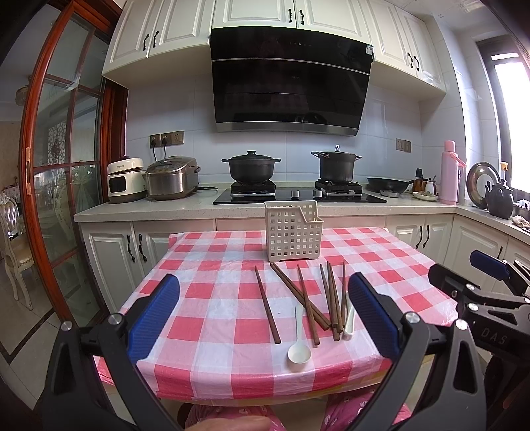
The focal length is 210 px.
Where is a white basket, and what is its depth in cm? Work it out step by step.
Location: (293, 226)
Opposite edges: (265, 232), (321, 229)
Apparent size = sqrt((321 - 265)^2 + (232 - 229)^2) = 56 px
Real size: about 14.5 cm
Depth = focal length * real size / apparent size = 210 * 14.5 / 56 = 54.4 cm
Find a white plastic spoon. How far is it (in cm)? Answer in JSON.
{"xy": [298, 353], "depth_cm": 24.0}
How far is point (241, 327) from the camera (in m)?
0.302
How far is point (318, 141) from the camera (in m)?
1.270
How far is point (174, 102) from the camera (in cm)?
113.4
